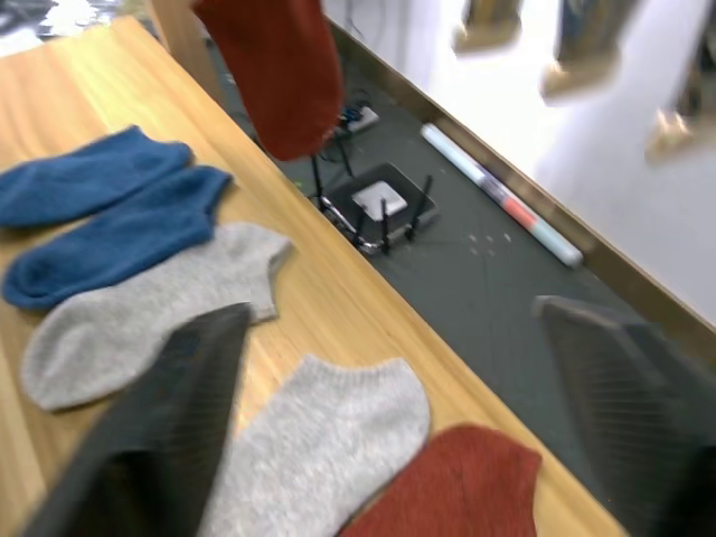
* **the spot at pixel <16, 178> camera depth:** 38 centimetres
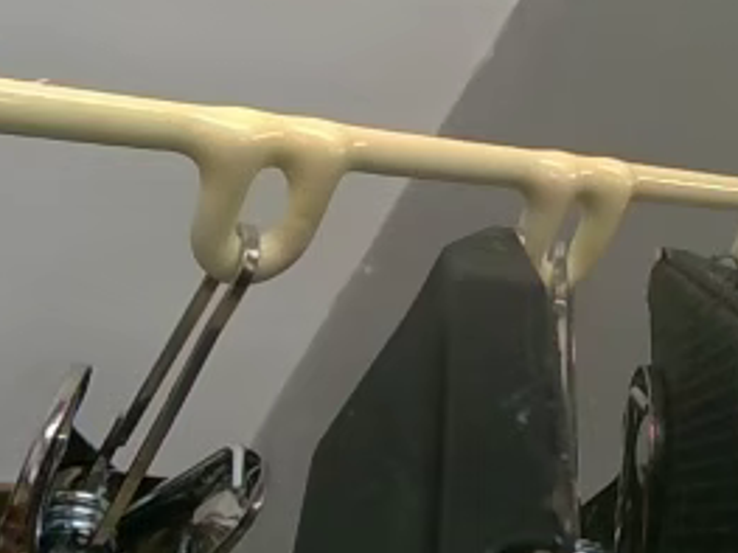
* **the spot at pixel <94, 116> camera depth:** 12 centimetres
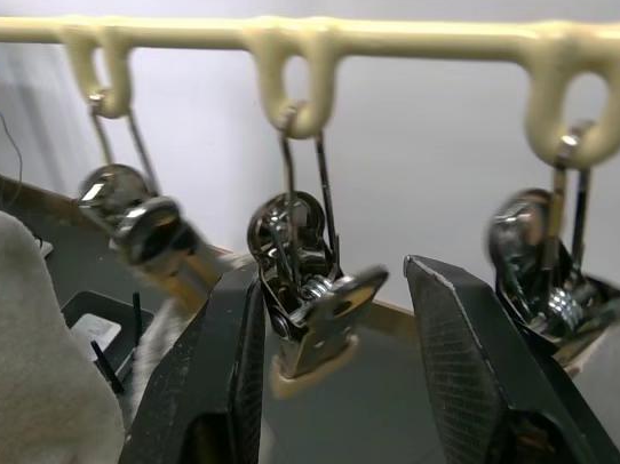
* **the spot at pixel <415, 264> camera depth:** 10 centimetres
